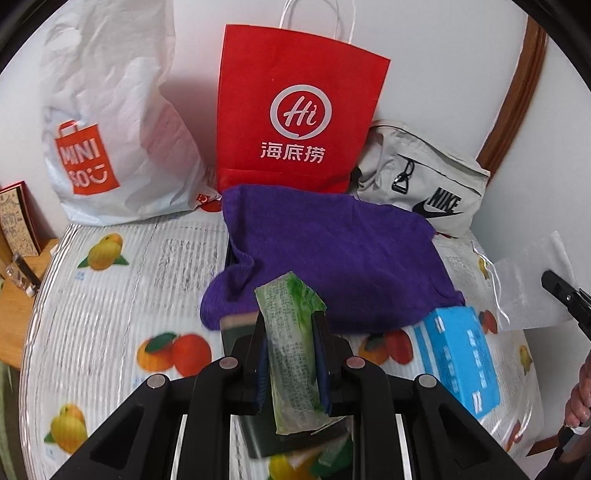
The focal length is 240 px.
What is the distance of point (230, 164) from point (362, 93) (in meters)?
0.224

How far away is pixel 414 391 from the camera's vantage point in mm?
59

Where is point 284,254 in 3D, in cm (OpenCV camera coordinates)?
(-1.4, 1.9, 31.8)

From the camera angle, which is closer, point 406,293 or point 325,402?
point 325,402

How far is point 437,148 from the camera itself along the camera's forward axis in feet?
1.197

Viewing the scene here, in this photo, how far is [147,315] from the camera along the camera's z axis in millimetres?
218

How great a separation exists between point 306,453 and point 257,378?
5.02 inches

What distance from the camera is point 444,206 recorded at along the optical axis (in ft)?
1.335

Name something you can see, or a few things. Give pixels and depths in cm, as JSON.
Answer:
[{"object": "blue tissue pack", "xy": [457, 356], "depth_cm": 20.2}, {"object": "fruit-print cloth", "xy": [113, 298], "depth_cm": 21.7}, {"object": "white MINISO bag", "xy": [113, 116], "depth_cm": 16.3}, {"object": "green tissue pack", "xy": [291, 352], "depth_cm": 9.7}, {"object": "purple towel", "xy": [333, 256], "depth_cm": 33.1}, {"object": "red paper bag", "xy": [298, 109], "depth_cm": 29.1}]

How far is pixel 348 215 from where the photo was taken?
372 mm

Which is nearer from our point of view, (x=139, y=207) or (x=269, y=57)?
(x=269, y=57)

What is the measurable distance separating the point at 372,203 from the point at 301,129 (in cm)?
17.6

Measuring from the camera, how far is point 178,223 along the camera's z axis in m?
0.318

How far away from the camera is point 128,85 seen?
154 mm

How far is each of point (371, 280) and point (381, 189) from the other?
7.06 inches

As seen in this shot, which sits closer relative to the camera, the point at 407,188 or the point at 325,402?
the point at 325,402

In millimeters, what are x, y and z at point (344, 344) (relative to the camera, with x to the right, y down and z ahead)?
(19, 41, 86)

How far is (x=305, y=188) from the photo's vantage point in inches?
15.49
